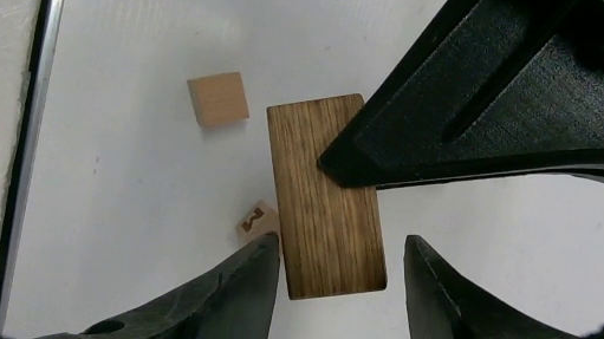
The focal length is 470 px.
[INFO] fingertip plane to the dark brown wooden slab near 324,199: 0.5 cm.
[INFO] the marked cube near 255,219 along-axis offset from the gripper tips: 11.5 cm.
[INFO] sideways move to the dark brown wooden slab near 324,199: 0.5 cm to the left.
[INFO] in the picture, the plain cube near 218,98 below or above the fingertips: Above.
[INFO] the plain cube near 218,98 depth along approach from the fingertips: 14.7 cm.
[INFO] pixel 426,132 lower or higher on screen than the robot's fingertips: Higher.
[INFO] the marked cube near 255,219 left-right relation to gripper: Left.
